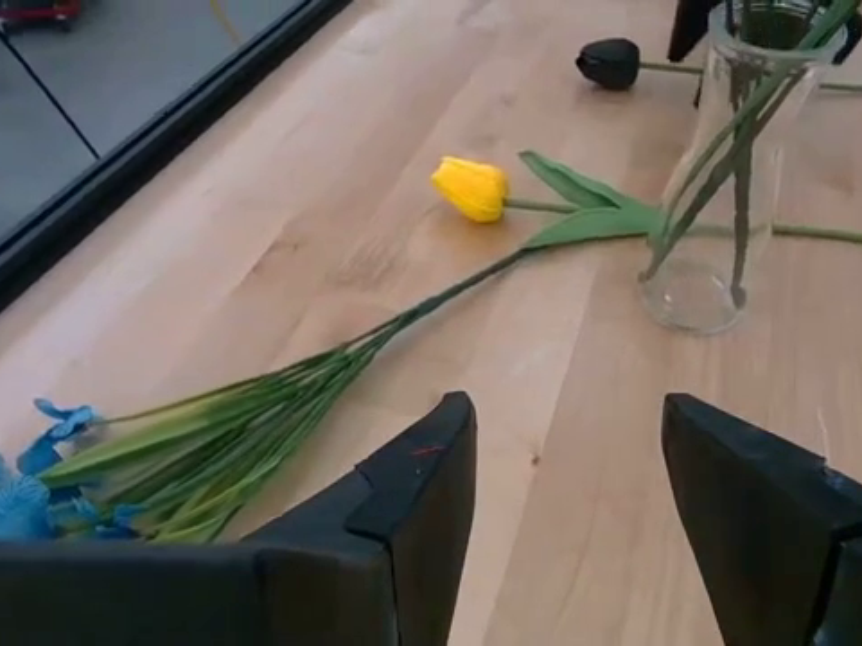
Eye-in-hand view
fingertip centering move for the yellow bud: 0.038 meters left, then 0.017 meters up
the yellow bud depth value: 0.332 meters
